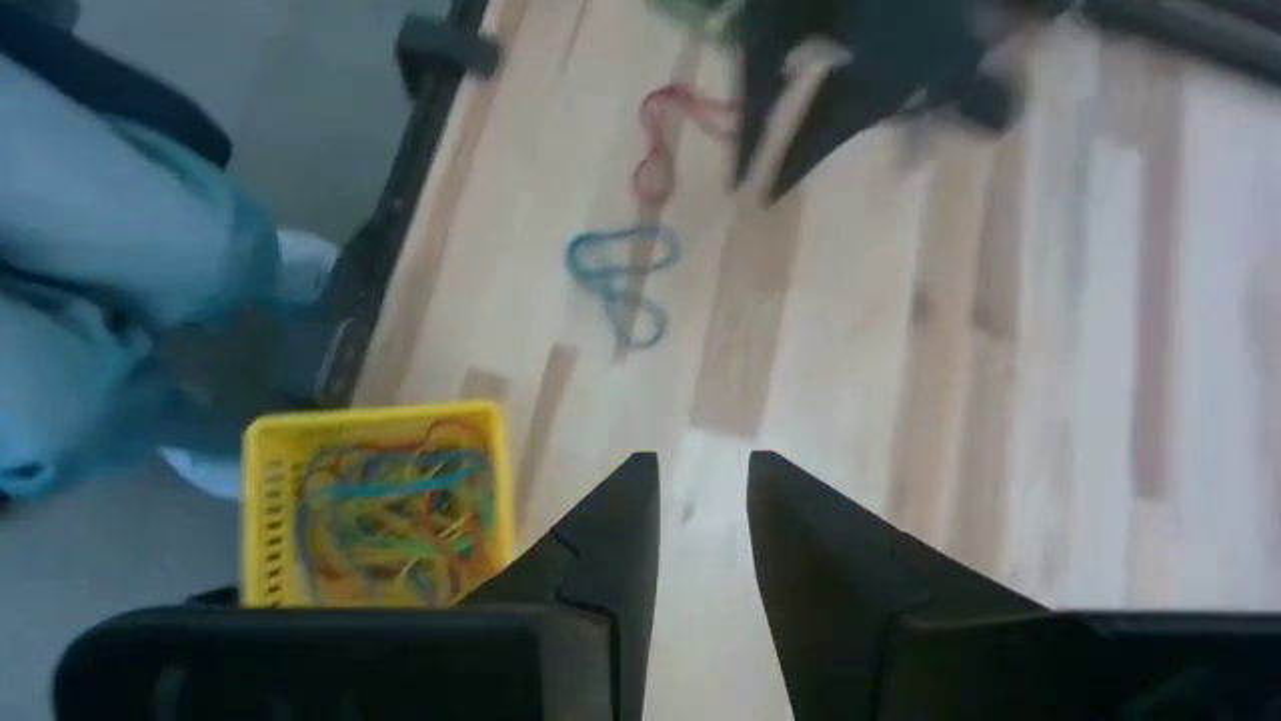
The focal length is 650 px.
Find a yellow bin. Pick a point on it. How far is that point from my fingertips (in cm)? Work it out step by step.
Where the fingertips would meet: at (706, 476), depth ≈ 10.9 cm
Yellow bin: at (375, 507), depth ≈ 32.8 cm
Forward = object depth - fingertip depth = 32.8 - 10.9 = 21.9 cm
Right of the fingertips ≈ -14.6 cm
Down from the fingertips ≈ 5.4 cm
Distance = √(forward² + right² + down²) = √(21.9² + (-14.6)² + 5.4²) = 26.9 cm
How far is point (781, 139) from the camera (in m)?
0.440
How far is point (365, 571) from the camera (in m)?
0.325
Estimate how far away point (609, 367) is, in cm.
38.5
